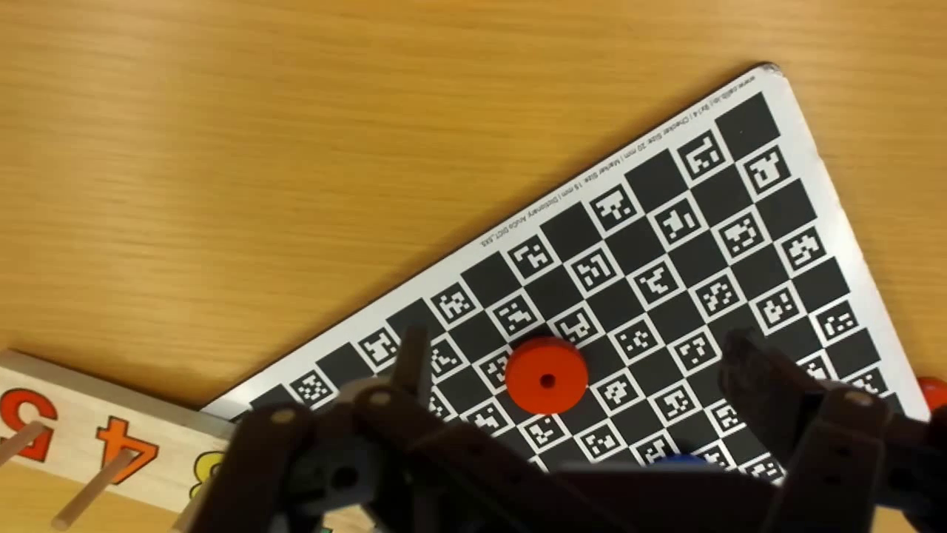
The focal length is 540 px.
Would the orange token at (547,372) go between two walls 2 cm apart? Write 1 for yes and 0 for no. 0
